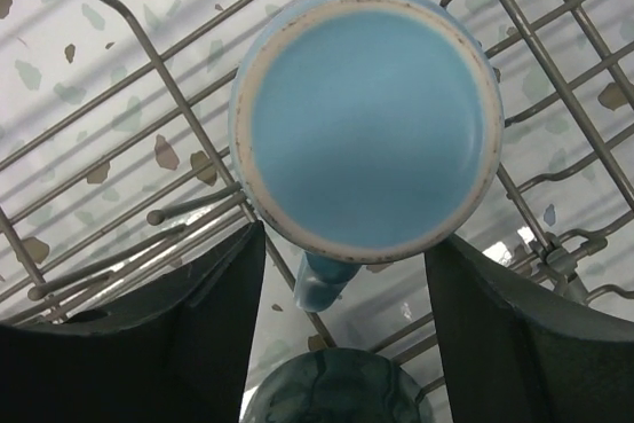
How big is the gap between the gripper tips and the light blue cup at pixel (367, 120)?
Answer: 0.061 metres.
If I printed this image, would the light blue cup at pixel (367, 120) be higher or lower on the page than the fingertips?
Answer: Higher.
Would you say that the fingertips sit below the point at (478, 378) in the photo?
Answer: No.
